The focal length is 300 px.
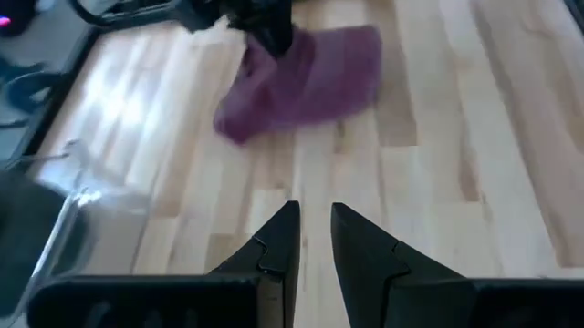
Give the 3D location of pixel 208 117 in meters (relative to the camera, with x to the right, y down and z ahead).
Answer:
(-0.120, -0.069, 0.414)

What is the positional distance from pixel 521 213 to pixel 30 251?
48.6 centimetres

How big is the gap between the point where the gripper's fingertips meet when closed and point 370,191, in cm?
21.0

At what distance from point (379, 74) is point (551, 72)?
0.19 metres

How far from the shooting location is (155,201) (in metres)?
0.36

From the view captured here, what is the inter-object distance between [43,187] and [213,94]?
0.24m

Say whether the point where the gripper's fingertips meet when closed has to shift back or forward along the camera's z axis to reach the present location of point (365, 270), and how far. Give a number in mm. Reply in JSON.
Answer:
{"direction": "back", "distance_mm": 38}

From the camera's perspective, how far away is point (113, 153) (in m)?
0.42

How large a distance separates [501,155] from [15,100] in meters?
0.72

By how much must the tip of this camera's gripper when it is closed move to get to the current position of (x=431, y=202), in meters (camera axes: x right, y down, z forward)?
(0.124, 0.016, 0.179)

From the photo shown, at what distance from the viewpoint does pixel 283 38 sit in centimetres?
32.0

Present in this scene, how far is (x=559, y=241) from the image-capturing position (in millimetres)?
248

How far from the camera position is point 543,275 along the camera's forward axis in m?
0.24

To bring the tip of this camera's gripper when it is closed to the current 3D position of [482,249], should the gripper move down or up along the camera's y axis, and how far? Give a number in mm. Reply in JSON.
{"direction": "down", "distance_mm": 54}

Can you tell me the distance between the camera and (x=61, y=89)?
50.3cm

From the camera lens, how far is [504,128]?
30.8 cm

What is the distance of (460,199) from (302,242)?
15.9 centimetres

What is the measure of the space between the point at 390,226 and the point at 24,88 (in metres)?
0.62

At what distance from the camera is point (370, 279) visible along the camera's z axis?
0.07 m

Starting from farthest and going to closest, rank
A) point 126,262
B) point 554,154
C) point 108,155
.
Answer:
point 108,155 → point 126,262 → point 554,154

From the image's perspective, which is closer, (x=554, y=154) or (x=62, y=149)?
(x=554, y=154)

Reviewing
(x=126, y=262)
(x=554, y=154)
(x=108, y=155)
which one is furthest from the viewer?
(x=108, y=155)

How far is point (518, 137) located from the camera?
299 millimetres

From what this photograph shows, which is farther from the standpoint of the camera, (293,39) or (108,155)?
(108,155)

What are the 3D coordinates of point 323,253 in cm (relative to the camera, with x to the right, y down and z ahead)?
(2.8, 8.5, 28.9)

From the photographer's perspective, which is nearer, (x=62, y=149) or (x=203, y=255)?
(x=203, y=255)

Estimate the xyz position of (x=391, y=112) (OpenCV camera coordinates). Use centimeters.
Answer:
(11.5, -6.5, 34.9)
